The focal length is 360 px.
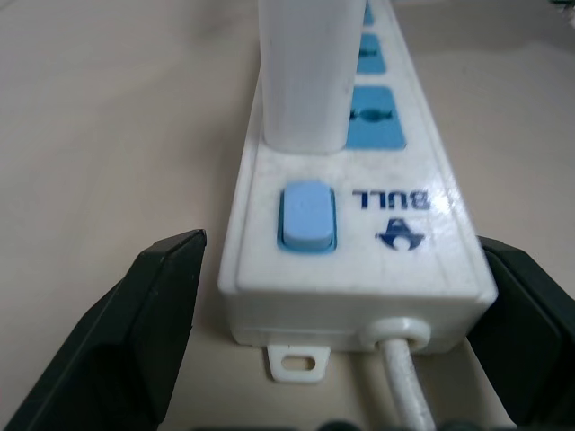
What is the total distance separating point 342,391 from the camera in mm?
91

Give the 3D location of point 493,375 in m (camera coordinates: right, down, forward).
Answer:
(0.045, 0.035, 0.076)

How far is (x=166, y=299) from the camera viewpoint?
73mm

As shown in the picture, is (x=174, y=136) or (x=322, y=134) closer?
(x=322, y=134)

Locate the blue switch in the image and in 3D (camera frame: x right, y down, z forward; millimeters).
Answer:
(308, 215), at (5, 0, 81)

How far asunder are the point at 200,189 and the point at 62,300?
5.8cm

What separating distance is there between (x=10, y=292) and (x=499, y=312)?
134 mm

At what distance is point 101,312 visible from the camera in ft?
0.208

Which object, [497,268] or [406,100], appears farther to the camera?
[406,100]

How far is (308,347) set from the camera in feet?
0.301

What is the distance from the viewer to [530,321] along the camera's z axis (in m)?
0.066

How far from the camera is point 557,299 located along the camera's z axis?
6.5 centimetres

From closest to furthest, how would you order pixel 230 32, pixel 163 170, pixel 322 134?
pixel 322 134, pixel 163 170, pixel 230 32

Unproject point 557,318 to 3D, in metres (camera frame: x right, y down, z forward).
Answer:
(0.048, 0.018, 0.062)

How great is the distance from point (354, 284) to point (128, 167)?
0.110m

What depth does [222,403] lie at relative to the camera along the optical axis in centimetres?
8.9

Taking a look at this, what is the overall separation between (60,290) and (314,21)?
104 mm

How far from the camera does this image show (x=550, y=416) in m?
0.063
